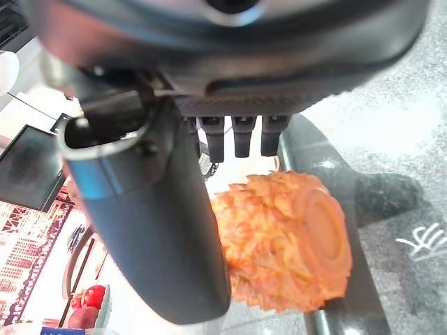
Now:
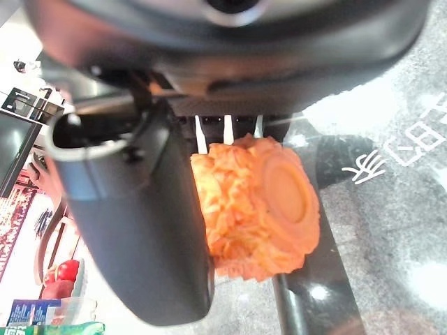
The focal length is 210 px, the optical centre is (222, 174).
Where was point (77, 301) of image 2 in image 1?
[100, 331]
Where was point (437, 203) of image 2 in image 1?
out of view
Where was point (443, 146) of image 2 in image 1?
out of view
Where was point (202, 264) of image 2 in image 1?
on the gripper
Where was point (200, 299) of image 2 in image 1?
on the gripper
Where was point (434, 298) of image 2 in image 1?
out of view
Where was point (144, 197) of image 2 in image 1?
on the gripper
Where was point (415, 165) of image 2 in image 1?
out of view
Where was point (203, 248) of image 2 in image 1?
on the gripper
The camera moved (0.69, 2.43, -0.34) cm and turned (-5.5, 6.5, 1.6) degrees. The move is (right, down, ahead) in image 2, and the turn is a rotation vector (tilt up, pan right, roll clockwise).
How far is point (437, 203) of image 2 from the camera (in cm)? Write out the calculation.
In image 1: out of view, so can't triangulate
Depth by eye ≈ 9.0 cm
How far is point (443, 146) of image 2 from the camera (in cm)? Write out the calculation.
In image 1: out of view, so can't triangulate
Depth by eye ≈ 9.4 cm
